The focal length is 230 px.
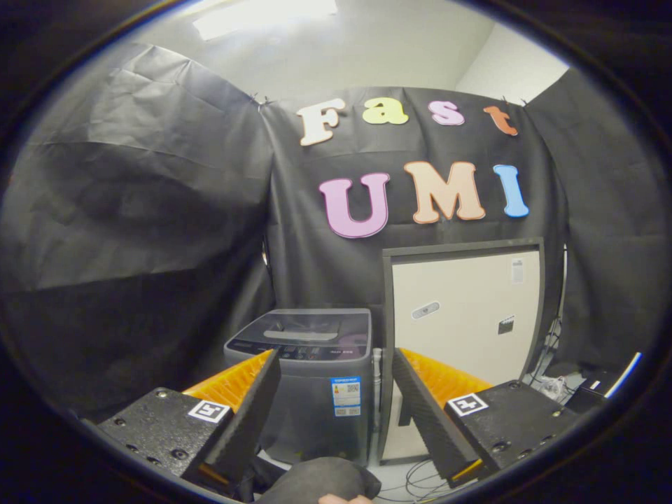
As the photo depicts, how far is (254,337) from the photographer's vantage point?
0.571 meters

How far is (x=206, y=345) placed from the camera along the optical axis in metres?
0.556

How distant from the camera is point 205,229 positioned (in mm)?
588

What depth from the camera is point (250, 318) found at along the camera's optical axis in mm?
741

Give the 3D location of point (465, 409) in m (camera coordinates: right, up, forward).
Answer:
(0.049, -0.068, 0.055)

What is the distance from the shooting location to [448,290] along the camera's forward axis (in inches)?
15.15

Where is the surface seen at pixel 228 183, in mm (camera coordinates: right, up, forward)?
(-361, 267, 683)

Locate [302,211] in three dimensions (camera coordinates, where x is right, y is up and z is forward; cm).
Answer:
(-14.5, 20.1, 95.9)

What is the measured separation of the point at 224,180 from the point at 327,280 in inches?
23.61

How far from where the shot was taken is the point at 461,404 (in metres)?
0.060

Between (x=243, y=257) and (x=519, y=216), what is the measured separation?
118.9 centimetres

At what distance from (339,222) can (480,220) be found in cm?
60.9

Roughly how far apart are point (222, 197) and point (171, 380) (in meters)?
0.651

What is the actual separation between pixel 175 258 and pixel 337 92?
1.160 metres

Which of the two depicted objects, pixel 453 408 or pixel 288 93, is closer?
pixel 453 408

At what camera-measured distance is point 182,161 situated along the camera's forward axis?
1.572 ft

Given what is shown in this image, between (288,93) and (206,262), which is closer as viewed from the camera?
(206,262)

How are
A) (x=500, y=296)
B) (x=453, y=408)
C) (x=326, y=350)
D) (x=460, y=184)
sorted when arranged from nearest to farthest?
1. (x=453, y=408)
2. (x=500, y=296)
3. (x=326, y=350)
4. (x=460, y=184)

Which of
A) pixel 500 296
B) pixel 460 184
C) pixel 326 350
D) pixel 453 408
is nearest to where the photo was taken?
pixel 453 408

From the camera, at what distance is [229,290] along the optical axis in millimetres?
690

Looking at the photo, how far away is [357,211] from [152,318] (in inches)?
33.11

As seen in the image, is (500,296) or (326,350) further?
(326,350)

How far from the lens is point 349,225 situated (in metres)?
0.942
